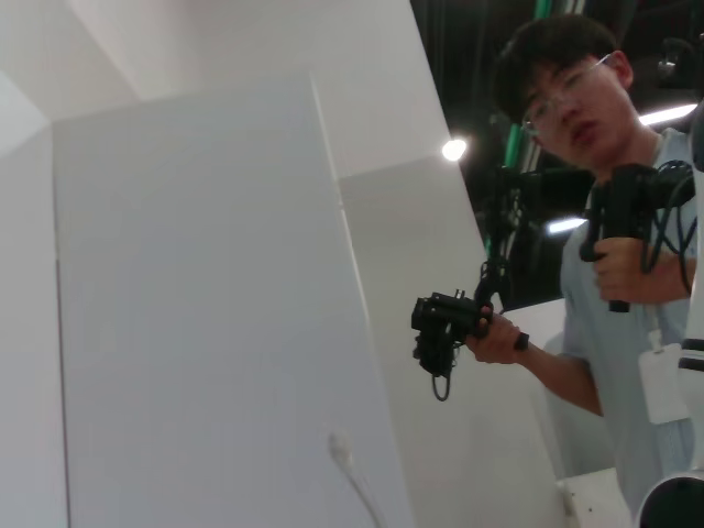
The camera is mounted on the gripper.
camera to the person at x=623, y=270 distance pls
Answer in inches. 32.8 in.
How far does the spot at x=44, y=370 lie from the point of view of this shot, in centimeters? 82.4 cm.
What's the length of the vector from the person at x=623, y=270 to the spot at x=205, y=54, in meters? 1.851 m.
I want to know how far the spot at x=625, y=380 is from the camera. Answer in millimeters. 1064 mm.
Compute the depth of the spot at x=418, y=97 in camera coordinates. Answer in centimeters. 219.9 cm.
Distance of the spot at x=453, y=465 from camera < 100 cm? Nope.
